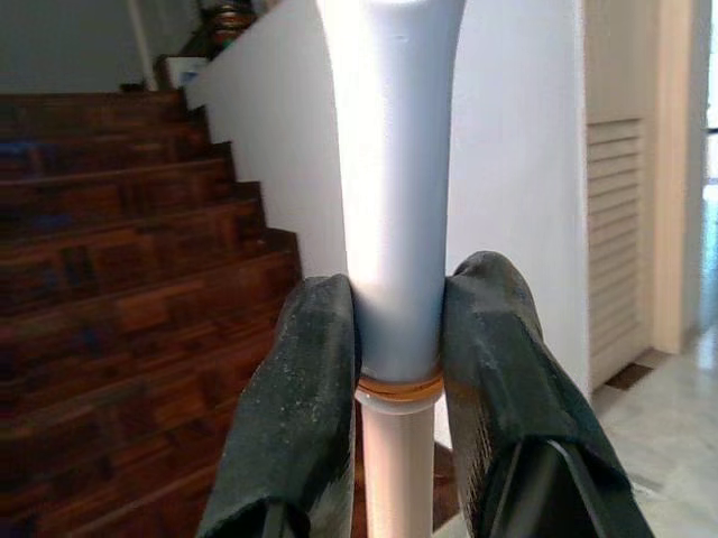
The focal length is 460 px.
From where this photo was taken, how far away is the spot at pixel x=478, y=317, in centimeters?
Answer:
7.7 centimeters
From the camera, how far is the spot at pixel x=421, y=276, in centimeters?
Answer:
8.7 centimeters
distance from camera to the spot at pixel x=361, y=163, in centimeters?
Answer:
8.2 centimeters
How far away does the spot at pixel x=377, y=238 sit from the point where this was shot, in centimeters?
Answer:
8.8 centimeters
The spot at pixel x=453, y=343 is less than 20 centimeters from camera, true? (yes/no)
Answer:
yes
Camera distance of the spot at pixel x=434, y=114, in centimeters?
Answer:
7.7 centimeters
